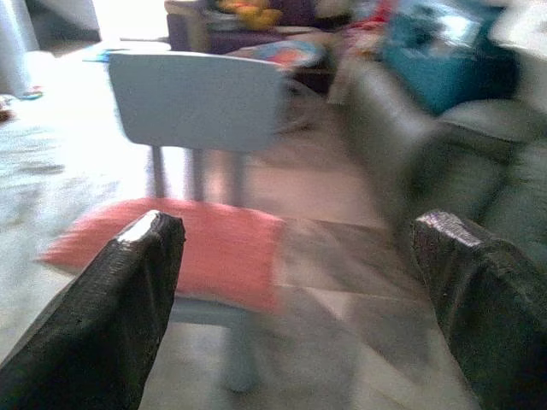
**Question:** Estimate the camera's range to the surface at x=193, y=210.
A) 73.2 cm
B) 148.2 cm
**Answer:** A)

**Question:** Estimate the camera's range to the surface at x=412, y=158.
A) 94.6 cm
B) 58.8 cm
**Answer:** A)

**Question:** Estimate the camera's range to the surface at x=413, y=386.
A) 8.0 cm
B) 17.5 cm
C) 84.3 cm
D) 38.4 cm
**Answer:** C)

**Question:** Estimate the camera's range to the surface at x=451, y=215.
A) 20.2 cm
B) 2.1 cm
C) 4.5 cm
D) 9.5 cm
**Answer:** D)

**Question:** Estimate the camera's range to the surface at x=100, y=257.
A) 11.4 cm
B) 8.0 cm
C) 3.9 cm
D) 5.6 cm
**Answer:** B)

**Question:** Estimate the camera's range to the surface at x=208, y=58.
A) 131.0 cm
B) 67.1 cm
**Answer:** B)

